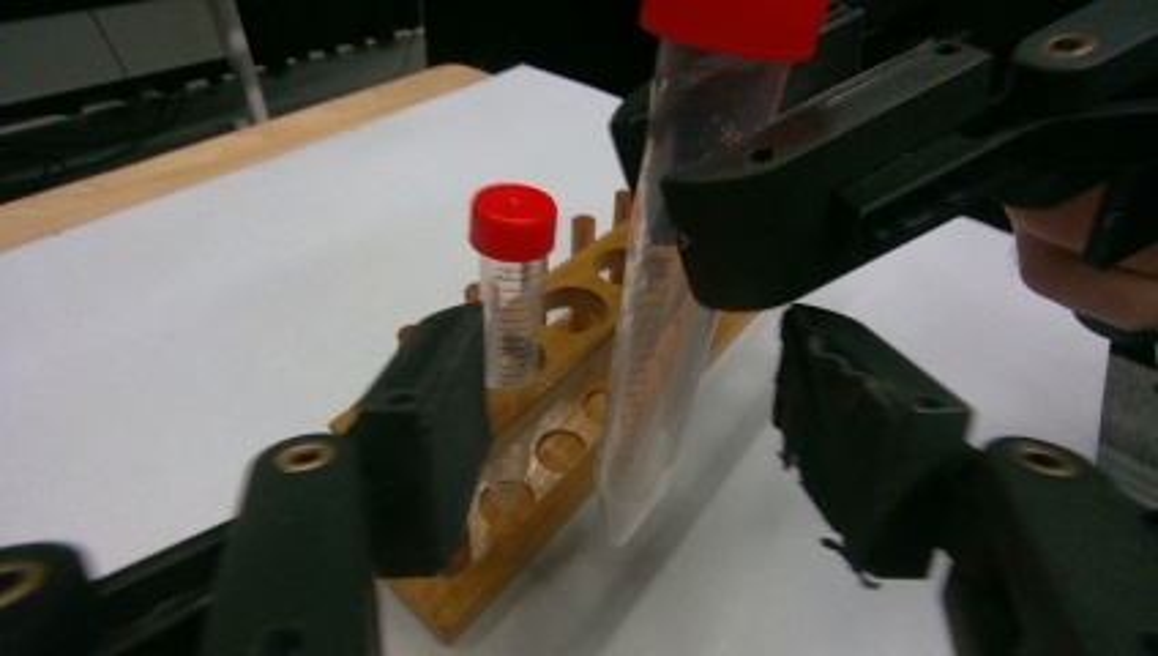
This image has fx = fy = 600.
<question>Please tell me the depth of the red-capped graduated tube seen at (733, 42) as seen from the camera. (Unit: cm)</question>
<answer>Looks like 7.5 cm.</answer>
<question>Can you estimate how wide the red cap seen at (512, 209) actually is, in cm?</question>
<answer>Somewhere near 1.9 cm.</answer>
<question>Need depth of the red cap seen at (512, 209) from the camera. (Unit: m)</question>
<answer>It's roughly 0.138 m from the lens.</answer>
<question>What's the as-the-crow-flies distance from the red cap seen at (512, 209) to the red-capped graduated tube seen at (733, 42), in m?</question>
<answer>Around 0.072 m, point to point.</answer>
